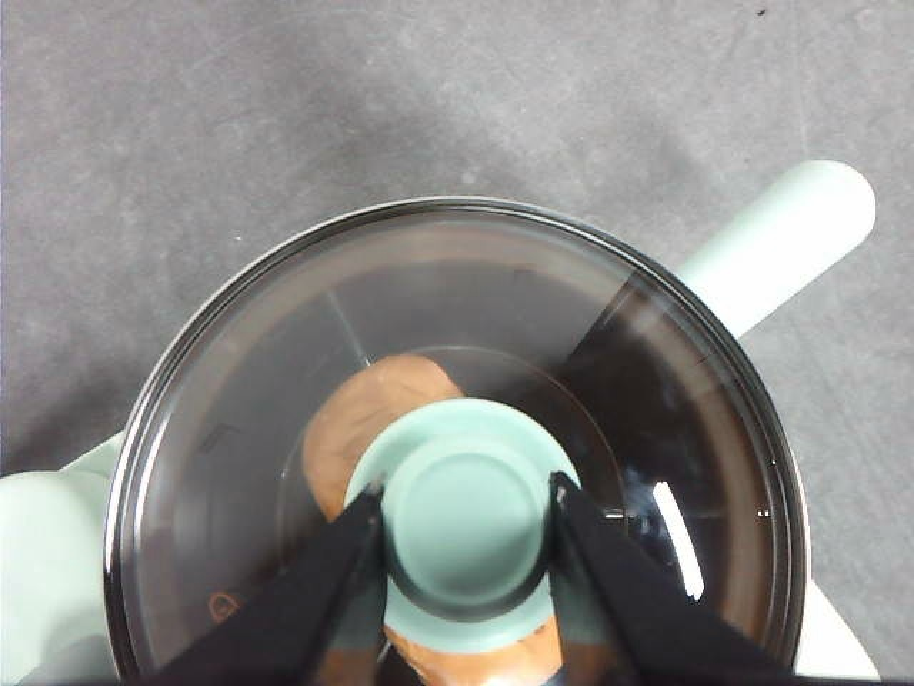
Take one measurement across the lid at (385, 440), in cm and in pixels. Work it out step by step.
Physical size ≈ 15.4 cm
Edge pixels: (126, 440), (784, 440)
Size in the image = 784 - 126 = 658 px
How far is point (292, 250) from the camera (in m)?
0.166
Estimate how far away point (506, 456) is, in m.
0.110
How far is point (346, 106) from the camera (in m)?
0.332
